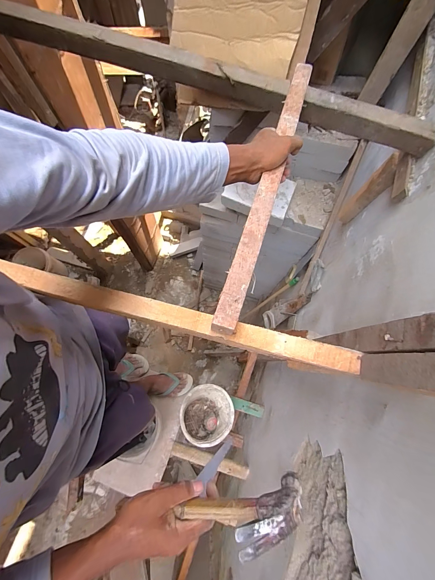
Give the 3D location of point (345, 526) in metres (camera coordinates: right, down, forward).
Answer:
(0.251, 0.461, 0.515)

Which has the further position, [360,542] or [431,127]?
[431,127]

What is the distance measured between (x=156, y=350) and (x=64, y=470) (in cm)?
214.0

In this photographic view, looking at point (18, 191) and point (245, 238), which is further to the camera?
point (245, 238)

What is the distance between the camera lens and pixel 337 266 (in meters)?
0.94

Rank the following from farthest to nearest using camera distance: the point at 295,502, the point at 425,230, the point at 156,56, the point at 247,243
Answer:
1. the point at 156,56
2. the point at 425,230
3. the point at 247,243
4. the point at 295,502

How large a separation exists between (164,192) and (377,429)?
562 millimetres

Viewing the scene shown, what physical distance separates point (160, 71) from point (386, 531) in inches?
39.55

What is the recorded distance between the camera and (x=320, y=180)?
1.23 meters

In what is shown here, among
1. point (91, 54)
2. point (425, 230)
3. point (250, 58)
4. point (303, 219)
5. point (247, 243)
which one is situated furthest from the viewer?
point (303, 219)

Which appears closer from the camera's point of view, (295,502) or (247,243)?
(295,502)

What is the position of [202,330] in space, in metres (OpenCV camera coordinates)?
(-0.024, 0.065, 0.424)

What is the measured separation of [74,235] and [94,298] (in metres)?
1.79

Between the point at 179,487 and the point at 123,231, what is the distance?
6.422ft

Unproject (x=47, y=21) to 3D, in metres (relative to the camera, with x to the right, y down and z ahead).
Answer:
(-0.400, -0.633, 0.621)

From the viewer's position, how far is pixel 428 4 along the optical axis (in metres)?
0.66

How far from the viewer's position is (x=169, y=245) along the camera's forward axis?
2.73 m

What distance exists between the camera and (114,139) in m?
0.29

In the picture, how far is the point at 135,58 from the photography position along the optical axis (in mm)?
625

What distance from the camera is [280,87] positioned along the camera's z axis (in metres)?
0.59

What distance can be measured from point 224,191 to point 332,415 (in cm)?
94.2

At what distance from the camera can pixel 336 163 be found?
113.1 centimetres

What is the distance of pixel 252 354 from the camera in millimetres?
1457
